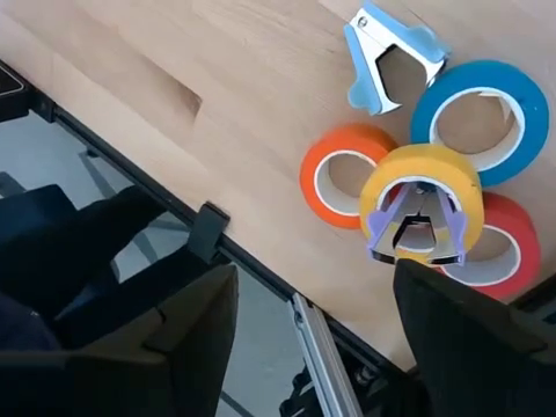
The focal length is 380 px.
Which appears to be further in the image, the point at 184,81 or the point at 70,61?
the point at 70,61

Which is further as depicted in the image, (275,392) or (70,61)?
(275,392)

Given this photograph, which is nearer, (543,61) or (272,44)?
(543,61)

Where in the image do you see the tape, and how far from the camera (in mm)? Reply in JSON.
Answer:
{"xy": [424, 184], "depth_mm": 188}

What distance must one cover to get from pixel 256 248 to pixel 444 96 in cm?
18.3

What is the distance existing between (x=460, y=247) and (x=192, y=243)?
8.77 inches

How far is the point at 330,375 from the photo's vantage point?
27.8 centimetres

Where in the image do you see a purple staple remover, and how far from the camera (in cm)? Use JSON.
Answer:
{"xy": [415, 226], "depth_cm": 19.2}

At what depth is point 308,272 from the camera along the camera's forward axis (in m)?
0.299

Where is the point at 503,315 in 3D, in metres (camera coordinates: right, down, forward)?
(0.042, 0.020, 0.070)

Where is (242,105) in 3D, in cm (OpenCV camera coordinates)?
(-2.4, -7.0, 25.8)

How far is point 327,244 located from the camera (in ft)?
0.918

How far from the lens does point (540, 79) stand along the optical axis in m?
0.183

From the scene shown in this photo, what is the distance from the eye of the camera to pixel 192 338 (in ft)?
0.221

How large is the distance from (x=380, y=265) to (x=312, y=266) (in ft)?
0.176

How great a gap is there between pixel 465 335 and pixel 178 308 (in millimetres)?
56

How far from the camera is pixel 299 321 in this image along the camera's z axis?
0.312 meters

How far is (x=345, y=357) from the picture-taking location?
12.54 inches

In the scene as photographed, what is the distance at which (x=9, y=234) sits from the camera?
3.710 feet

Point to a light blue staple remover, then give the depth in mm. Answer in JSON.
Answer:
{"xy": [382, 58], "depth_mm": 209}
